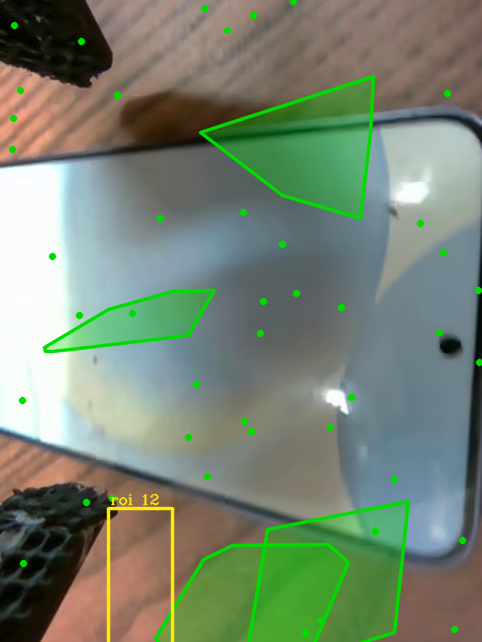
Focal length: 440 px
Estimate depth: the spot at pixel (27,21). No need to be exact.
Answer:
8 cm.
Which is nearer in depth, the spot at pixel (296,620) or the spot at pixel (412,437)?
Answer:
The spot at pixel (412,437).
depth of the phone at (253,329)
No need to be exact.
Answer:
8 cm.
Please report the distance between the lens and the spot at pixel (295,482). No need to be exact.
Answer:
8 cm.
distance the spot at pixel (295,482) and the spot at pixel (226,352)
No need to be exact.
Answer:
3 cm.
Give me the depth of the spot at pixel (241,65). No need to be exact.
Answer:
9 cm.
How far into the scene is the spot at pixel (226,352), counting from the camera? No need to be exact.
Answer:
9 cm.
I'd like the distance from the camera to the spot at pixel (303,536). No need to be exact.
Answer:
10 cm.
